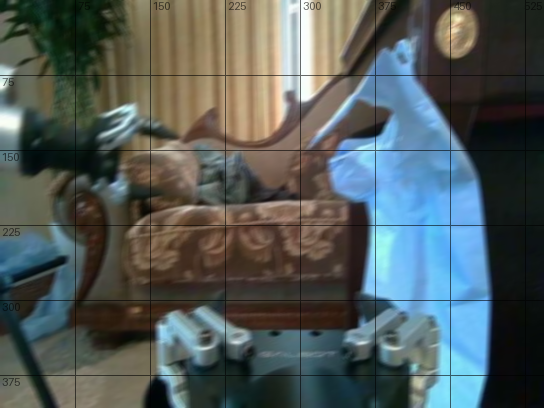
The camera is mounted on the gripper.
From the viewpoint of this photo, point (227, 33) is 2.45 m away.
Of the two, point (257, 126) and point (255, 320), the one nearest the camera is point (255, 320).
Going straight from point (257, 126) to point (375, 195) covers 2.25 m.
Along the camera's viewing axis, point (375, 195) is 0.38 m out.
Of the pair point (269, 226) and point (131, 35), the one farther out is point (131, 35).
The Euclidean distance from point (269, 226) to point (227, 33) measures 1.89 m.
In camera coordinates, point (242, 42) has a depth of 2.44 m.
